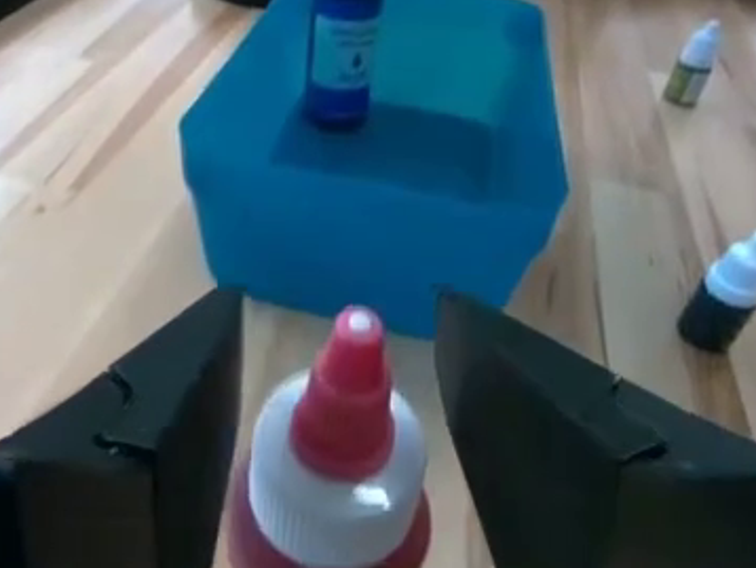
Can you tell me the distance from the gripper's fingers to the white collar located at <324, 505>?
about 2.7 centimetres

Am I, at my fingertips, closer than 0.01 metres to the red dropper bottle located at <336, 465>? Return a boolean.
false

